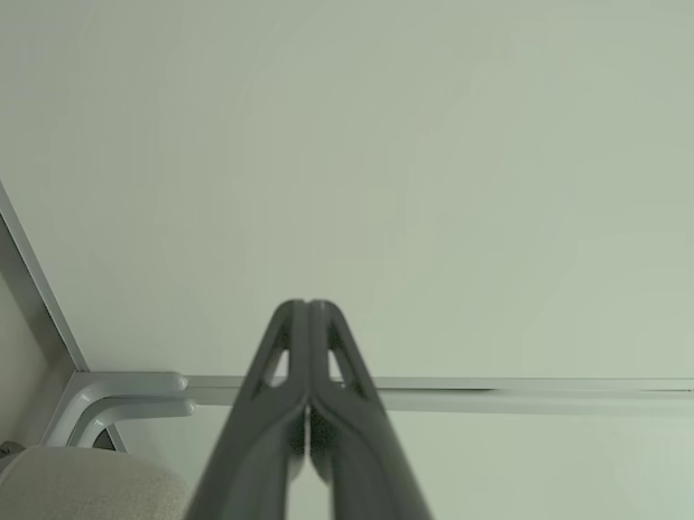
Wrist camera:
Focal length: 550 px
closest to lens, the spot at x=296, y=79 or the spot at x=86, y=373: The spot at x=296, y=79.
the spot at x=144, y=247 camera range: 696 mm.
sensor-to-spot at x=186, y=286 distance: 737 mm.
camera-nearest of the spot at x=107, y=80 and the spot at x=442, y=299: The spot at x=107, y=80.
